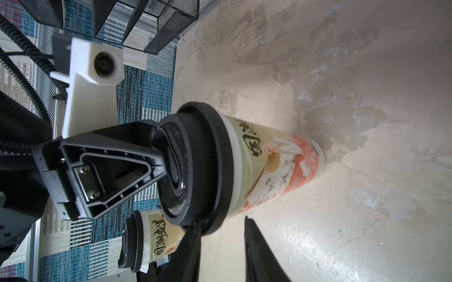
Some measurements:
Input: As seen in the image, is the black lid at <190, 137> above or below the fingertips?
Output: Above
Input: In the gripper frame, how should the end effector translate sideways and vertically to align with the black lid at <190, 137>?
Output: 21 mm left / 45 mm up
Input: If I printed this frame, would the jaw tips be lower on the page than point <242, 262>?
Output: No
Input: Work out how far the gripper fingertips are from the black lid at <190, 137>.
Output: Around 56 mm
